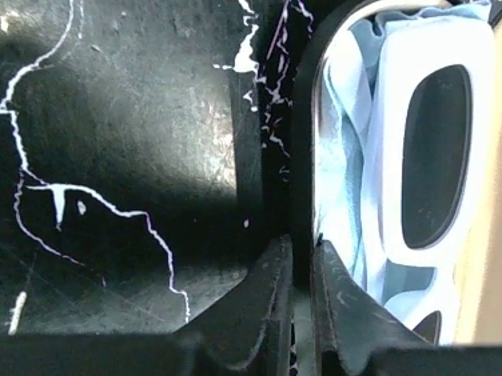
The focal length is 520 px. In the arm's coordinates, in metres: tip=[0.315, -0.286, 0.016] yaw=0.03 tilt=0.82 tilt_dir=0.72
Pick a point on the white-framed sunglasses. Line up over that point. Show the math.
White-framed sunglasses: at (433, 160)
Spot straight below the gripper: (287, 243)
Gap right in the image ~ 0.026 m
Gap up in the image ~ 0.029 m
Image right, in the arm's axes = (cos(yaw), sin(yaw)) = (cos(0.03), sin(0.03)) = (1.000, 0.030)
Image up, in the arm's axes = (-sin(yaw), cos(yaw)) = (-0.030, 1.000)
Move = gap right * image right + gap up * image up = 0.026 * (1.000, 0.030) + 0.029 * (-0.030, 1.000) = (0.025, 0.030) m
Target = tip + move = (0.315, -0.286) + (0.025, 0.030) = (0.340, -0.256) m
Length of the move = sqrt(0.025**2 + 0.030**2) = 0.039 m
Lined up to begin with (within 0.02 m)? 0.039 >= 0.02, so no
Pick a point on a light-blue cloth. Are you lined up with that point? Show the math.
Light-blue cloth: at (345, 127)
Spot straight below the gripper: (287, 243)
Gap right in the image ~ -0.002 m
Gap up in the image ~ 0.041 m
Image right, in the arm's axes = (cos(yaw), sin(yaw)) = (cos(0.03), sin(0.03)) = (1.000, 0.030)
Image up, in the arm's axes = (-sin(yaw), cos(yaw)) = (-0.030, 1.000)
Move = gap right * image right + gap up * image up = -0.002 * (1.000, 0.030) + 0.041 * (-0.030, 1.000) = (-0.003, 0.041) m
Target = tip + move = (0.315, -0.286) + (-0.003, 0.041) = (0.312, -0.245) m
Length of the move = sqrt((-0.003)**2 + 0.041**2) = 0.041 m
Lined up (within 0.02 m)? 0.041 >= 0.02, so no
